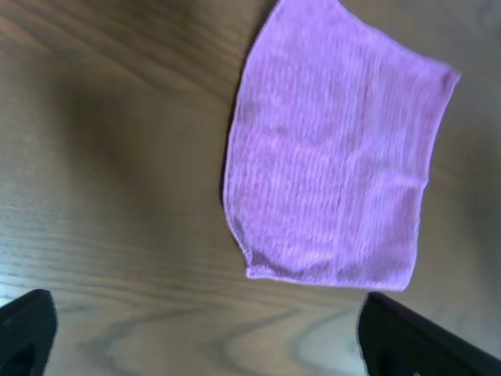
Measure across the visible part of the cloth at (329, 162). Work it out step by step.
Actual size ≈ 29.4 cm
Edges: (301, 283), (363, 24)
Apparent size = √((363 − 301)² + (283 − 24)²) = 266 px
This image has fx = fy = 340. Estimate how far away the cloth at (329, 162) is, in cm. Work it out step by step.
Distance from the camera = focal length × actual size / apparent size = 340 × 29.4 / 266 = 37.6 cm
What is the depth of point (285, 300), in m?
0.355
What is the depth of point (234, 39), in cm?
31.0
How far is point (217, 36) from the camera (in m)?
0.302
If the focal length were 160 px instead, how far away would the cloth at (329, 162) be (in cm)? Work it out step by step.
Distance from the camera = focal length × actual size / apparent size = 160 × 29.4 / 266 = 17.7 cm
